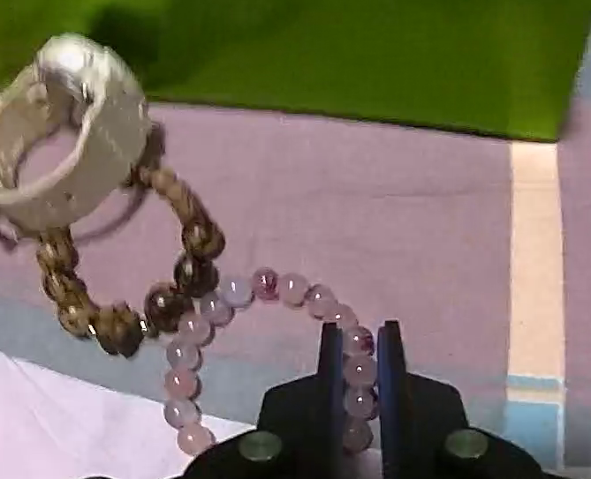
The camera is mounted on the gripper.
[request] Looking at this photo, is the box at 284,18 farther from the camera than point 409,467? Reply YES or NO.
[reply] YES.
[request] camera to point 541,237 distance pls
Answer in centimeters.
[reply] 14.3 centimeters.
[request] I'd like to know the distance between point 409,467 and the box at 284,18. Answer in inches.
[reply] 4.7 inches.
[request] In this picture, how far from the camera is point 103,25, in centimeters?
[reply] 16.1 centimeters.
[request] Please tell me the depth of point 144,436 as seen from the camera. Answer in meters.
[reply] 0.126 meters.
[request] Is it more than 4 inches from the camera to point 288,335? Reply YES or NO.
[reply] YES.
